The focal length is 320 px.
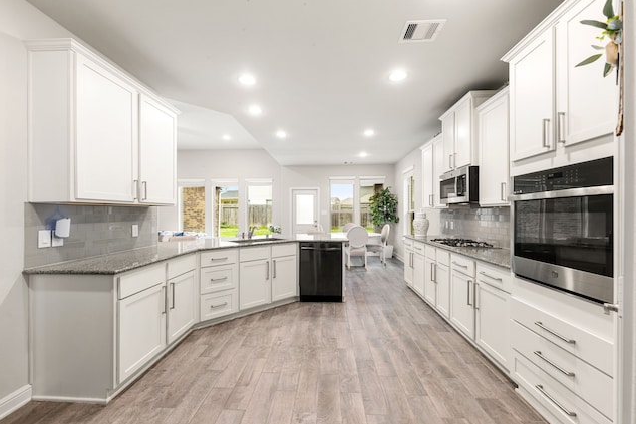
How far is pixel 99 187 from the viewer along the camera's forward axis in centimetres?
224

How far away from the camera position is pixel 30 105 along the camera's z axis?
6.67 feet

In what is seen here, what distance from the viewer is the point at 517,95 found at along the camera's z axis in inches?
84.3

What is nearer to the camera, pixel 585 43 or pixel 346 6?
pixel 585 43

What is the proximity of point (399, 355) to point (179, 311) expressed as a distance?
6.53 feet

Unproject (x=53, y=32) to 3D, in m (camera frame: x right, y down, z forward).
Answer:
(-1.92, -1.30, 2.28)

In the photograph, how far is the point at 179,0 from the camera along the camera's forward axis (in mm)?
2061

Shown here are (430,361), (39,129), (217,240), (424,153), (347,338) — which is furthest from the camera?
(424,153)

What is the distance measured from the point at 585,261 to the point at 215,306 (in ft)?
10.3

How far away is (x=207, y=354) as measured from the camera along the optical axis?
106 inches

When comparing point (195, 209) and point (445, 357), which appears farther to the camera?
point (195, 209)

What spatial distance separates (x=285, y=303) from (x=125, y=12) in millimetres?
3393

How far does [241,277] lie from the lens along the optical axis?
3630 mm

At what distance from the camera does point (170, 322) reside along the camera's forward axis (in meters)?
2.69

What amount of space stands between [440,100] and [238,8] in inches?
106

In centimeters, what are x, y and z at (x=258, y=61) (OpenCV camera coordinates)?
(-55, -137, 288)

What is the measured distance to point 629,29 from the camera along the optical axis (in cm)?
50

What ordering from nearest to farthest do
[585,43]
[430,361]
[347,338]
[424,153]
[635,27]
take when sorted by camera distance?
[635,27], [585,43], [430,361], [347,338], [424,153]

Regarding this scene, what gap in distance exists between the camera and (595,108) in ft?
4.99

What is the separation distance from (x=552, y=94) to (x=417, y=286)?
3227mm

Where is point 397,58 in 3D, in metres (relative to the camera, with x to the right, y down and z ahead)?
(0.71, -1.37, 2.82)

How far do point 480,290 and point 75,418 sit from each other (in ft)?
9.74
